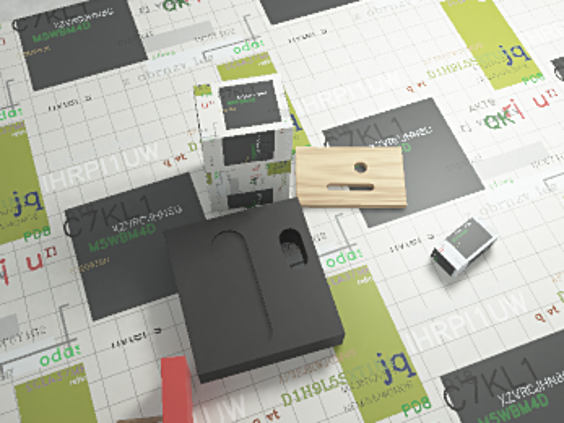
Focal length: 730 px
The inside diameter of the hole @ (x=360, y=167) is 1.8 centimeters.
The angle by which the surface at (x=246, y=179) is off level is 90 deg.
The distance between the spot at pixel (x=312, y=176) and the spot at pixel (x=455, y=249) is 20.6 centimeters.
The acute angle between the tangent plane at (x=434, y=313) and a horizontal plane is 0 deg.
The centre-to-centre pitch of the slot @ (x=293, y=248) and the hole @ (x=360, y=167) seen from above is 16.2 centimeters.
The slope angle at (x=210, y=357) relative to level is 0 deg.
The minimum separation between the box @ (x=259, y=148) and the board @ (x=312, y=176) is 1.0 centimeters.
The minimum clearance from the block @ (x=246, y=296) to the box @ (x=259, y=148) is 1.8 centimeters.
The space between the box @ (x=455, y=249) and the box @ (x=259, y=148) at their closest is 19.4 centimeters.
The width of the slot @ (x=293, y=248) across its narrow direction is 2.7 centimeters.
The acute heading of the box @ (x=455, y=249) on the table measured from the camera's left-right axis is 39 deg.
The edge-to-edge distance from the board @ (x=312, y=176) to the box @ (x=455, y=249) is 6.8 centimeters.
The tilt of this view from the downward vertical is 27 deg.
